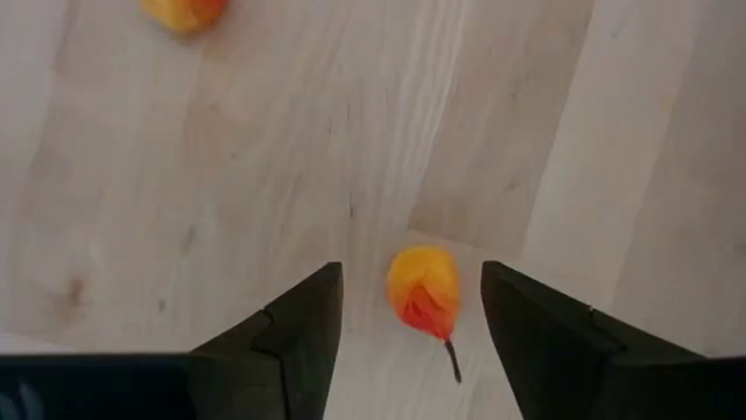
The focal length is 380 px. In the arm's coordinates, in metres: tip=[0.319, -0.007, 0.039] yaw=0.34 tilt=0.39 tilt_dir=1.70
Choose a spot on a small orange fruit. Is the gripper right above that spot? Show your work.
Small orange fruit: at (424, 289)
Going straight down, the gripper lands at: (399, 264)
Offset right in the image ≈ 0.007 m
Offset up in the image ≈ -0.008 m
Image right, in the arm's axes = (cos(yaw), sin(yaw)) = (cos(0.34), sin(0.34)) = (0.943, 0.333)
Image up, in the arm's axes = (-sin(yaw), cos(yaw)) = (-0.333, 0.943)
Move = offset right × image right + offset up × image up = 0.007 × (0.943, 0.333) + (-0.008) × (-0.333, 0.943) = (0.009, -0.005) m
Goal = tip + move = (0.319, -0.007) + (0.009, -0.005) = (0.328, -0.012) m
Length of the move = √(0.009² + (-0.005)²) = 0.010 m
Lined up (within 0.02 m)? 0.010 < 0.02, so yes
